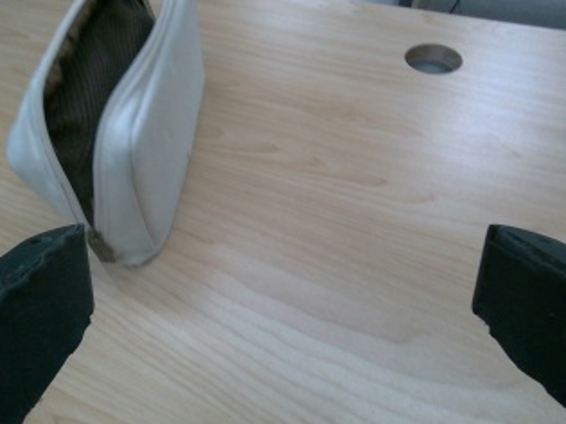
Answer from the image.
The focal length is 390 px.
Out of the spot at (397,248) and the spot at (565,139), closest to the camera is the spot at (397,248).
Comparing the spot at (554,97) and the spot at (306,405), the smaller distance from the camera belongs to the spot at (306,405).
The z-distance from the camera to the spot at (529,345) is 8 centimetres.
